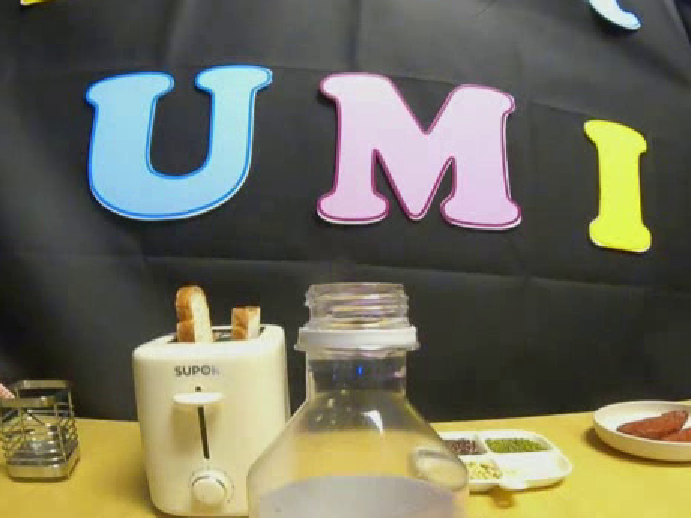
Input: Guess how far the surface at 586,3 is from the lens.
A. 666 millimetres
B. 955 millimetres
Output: B.
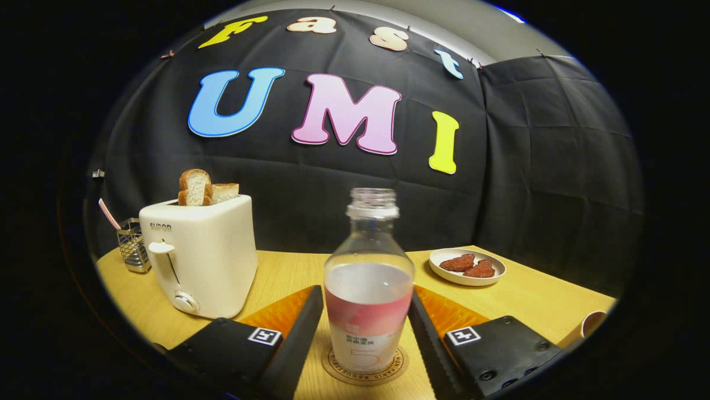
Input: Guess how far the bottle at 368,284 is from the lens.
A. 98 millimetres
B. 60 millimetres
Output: A.
